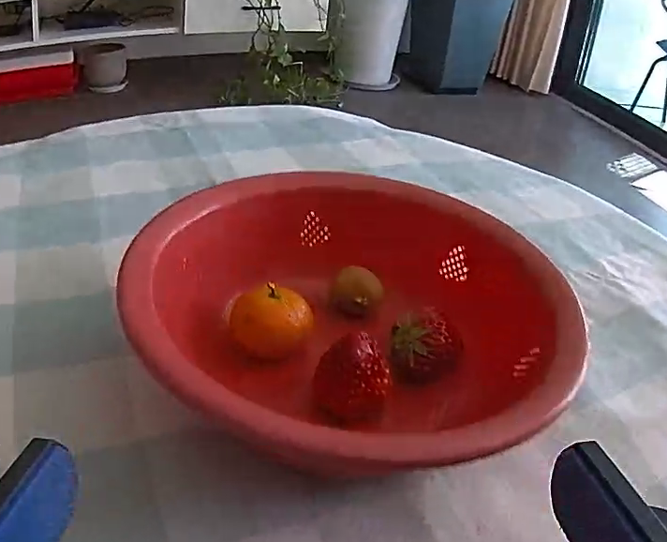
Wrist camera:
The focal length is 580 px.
how much further is the spot at [597, 207] than the mandarin at [271, 321] from the cam
21.0 centimetres

Give me the depth of the spot at [481, 2].
205.2 centimetres

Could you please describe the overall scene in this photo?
A bowl holding a few pieces of fruit sits on a table covered with a cloth, with gripper fingers visible at the lower corners. Behind the table is a room with a dark floor, planters, a trailing plant and a white cabinet. Daylight comes in through a glass door on the right.

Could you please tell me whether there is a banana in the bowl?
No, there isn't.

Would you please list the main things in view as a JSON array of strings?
["bowl with small holes", "orange citrus fruit", "two strawberries", "small brown fruit", "checked tablecloth", "trailing green plant", "large white planter", "dark blue-grey planter", "small plant pot", "white cabinet", "curtain", "glass door", "gripper fingers"]

Tell me how far it is between the small brown fruit at [357, 291] and the red bowl at [144, 281].
11.5 centimetres

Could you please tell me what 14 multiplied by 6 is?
84

